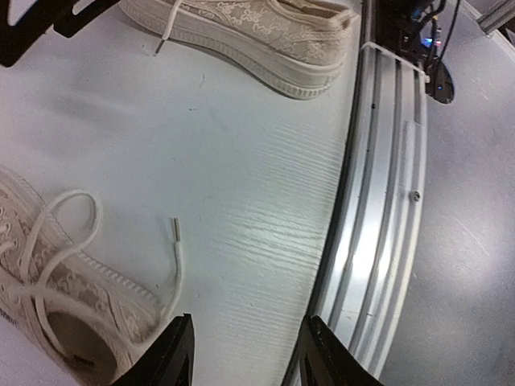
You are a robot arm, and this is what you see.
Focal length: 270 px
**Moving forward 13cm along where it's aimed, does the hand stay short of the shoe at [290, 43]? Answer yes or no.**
Yes.

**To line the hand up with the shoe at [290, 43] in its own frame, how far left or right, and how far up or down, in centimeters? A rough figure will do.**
Move 3cm to the right and 11cm up.

